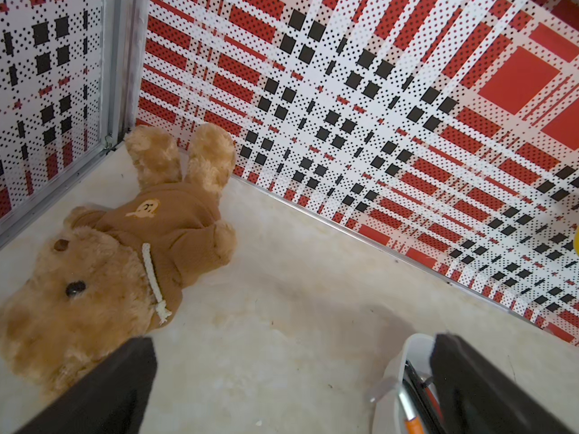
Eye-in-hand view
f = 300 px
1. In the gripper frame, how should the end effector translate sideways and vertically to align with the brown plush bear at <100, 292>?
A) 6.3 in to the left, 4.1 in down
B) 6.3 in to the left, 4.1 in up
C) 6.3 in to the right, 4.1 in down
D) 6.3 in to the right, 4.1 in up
A
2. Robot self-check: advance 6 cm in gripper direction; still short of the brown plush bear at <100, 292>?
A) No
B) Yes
B
